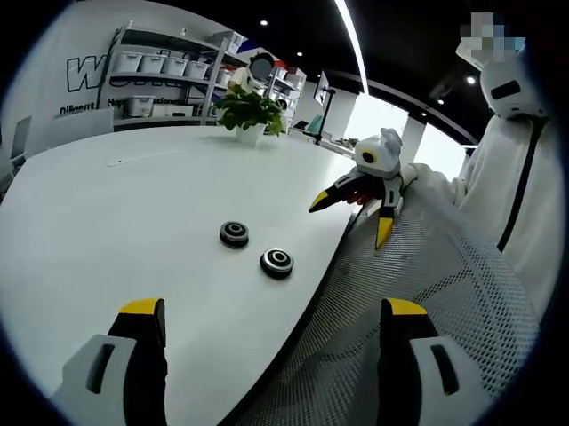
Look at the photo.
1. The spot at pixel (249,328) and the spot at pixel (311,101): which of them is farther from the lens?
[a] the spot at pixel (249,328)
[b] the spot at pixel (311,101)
b
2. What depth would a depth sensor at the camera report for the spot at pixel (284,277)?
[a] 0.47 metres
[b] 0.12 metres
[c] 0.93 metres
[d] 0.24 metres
d
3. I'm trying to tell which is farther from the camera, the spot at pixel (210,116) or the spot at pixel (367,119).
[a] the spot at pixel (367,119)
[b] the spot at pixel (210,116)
a
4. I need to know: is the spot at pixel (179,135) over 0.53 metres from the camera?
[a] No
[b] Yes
b
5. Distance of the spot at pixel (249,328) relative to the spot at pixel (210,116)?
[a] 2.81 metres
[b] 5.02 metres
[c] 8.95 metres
a
